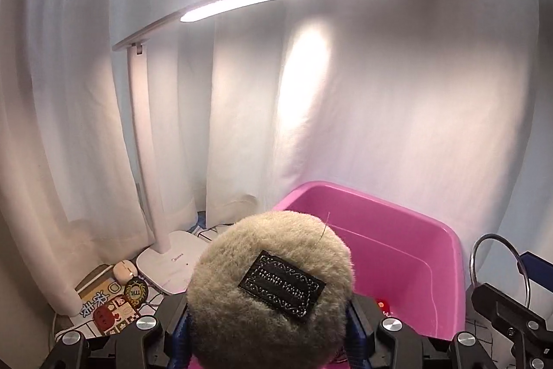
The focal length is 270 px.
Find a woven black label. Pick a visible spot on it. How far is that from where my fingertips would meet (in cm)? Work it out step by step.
Where the fingertips would meet: at (269, 274), depth ≈ 13.1 cm
Woven black label: at (281, 285), depth ≈ 8.3 cm
Ahead = object depth − fingertip depth = 8.3 − 13.1 = -4.8 cm
Right of the fingertips ≈ 0.4 cm
Down from the fingertips ≈ -0.9 cm
Straight-line distance = √(ahead² + right² + down²) = √((-4.8)² + 0.4² + (-0.9)²) = 4.9 cm
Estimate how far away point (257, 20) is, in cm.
32.1
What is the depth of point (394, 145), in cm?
36.2
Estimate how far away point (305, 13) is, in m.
0.253
